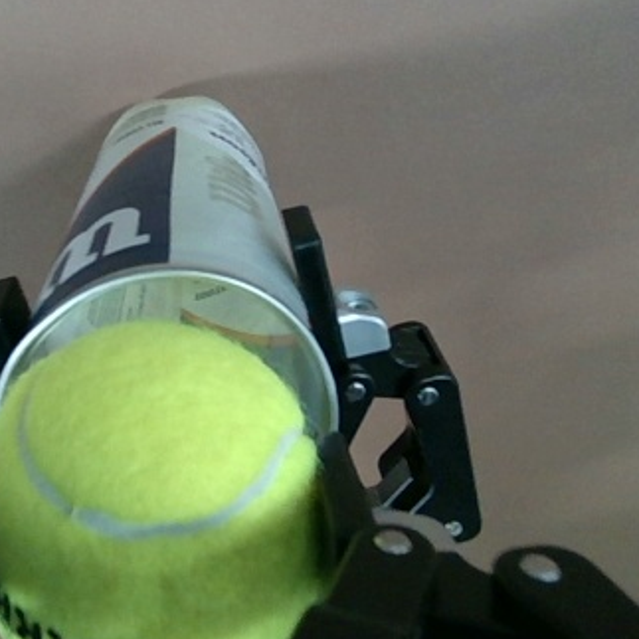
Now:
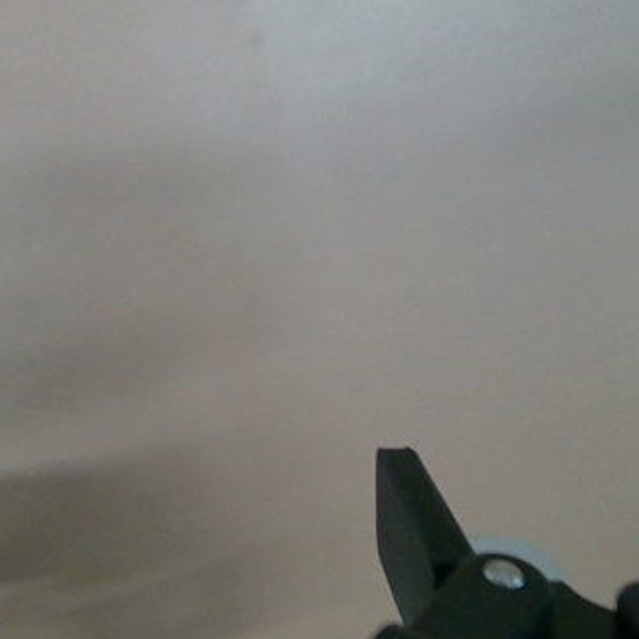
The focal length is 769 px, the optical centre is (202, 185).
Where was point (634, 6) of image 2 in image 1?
out of view
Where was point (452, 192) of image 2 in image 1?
out of view
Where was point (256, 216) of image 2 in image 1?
out of view
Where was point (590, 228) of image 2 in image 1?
out of view
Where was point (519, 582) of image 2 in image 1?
on the gripper
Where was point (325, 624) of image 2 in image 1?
out of view
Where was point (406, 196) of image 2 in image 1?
out of view
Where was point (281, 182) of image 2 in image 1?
out of view
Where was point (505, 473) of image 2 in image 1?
out of view
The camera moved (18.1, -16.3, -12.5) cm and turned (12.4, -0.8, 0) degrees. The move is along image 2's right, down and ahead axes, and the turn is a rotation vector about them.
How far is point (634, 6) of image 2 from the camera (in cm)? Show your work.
Match in image 1: out of view, so can't triangulate
Estimated depth ≈ 44.0 cm
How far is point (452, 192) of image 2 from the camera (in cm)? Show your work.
Match in image 1: out of view, so can't triangulate
Estimated depth ≈ 45.5 cm
